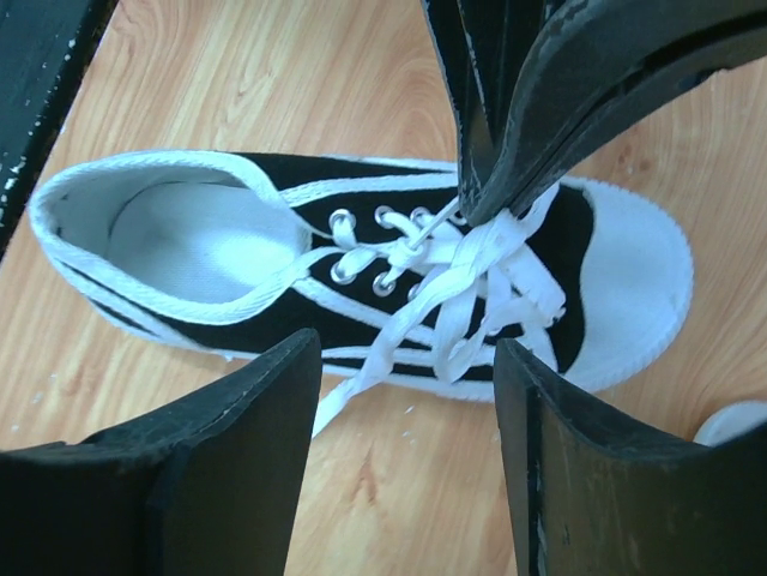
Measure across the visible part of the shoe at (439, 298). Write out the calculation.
True size ≈ 21.9 cm
Endpoints: (73, 284), (687, 309)
Size in pixels = √((687 - 73)² + (309 - 284)²) = 615 px
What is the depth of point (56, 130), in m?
0.26
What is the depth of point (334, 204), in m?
0.17
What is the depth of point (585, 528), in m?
0.06
